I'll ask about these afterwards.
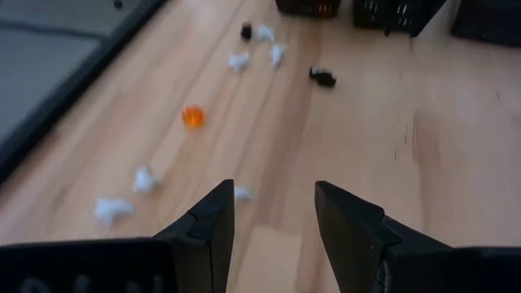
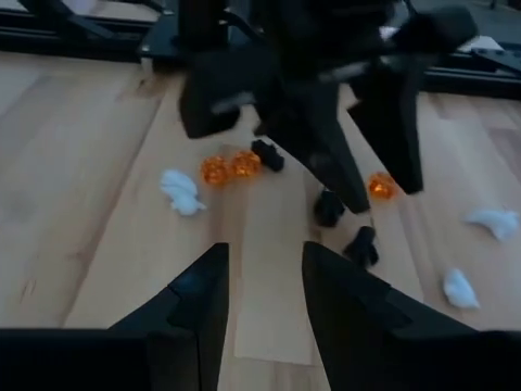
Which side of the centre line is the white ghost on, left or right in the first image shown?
left
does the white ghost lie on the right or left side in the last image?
right
